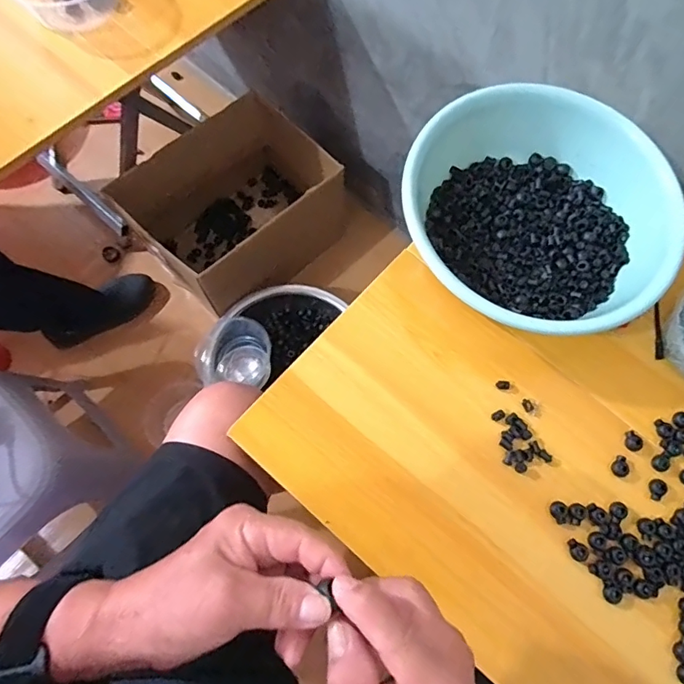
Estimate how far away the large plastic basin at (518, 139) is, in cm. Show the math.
Endpoints: (401, 208), (683, 208)
True size ≈ 32.0 cm
Size in the image = 683 - 401 = 282 px
Focal length ≈ 480 px
Distance = focal length * true size / size in the image = 480 * 32.0 / 282 = 54.5 cm
